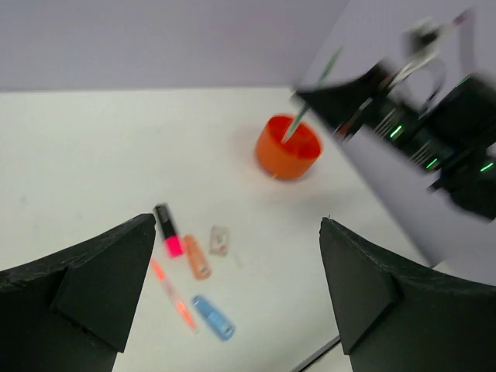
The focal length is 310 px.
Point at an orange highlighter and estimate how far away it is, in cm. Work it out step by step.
Location: (198, 263)
Edges: (188, 234), (205, 278)
Size in the image = √((205 - 188)² + (278 - 234)²) = 47 px
Real size ≈ 8.7 cm
Depth = focal length × real size / size in the image = 310 × 8.7 / 47 = 57.4 cm
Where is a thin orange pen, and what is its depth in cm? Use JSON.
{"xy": [166, 283], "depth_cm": 50.4}
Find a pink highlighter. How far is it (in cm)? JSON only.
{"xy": [173, 243], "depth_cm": 53.5}
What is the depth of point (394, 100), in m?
0.370
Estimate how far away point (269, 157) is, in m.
0.704
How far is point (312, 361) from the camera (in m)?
0.519
